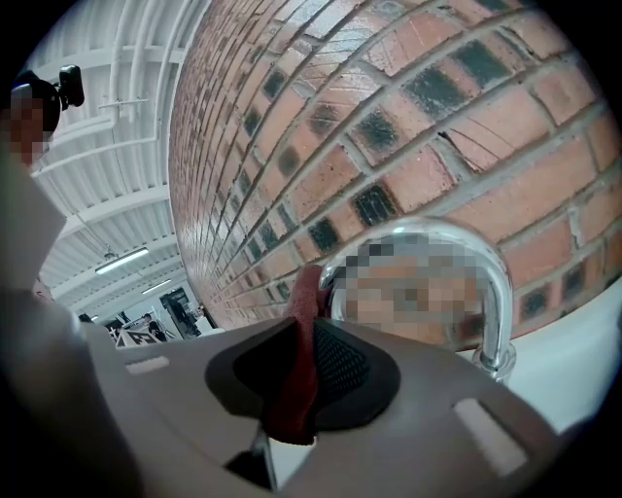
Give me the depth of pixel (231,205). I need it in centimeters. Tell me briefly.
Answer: The camera is 34.2 cm from pixel (231,205).
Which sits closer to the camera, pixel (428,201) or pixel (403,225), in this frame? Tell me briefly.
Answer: Going with pixel (403,225).
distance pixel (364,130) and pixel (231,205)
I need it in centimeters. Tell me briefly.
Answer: 33.7 cm or so.
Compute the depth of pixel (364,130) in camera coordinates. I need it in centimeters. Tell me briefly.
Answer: That's 12.3 cm.
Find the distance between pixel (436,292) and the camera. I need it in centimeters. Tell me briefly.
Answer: 13.3 cm.
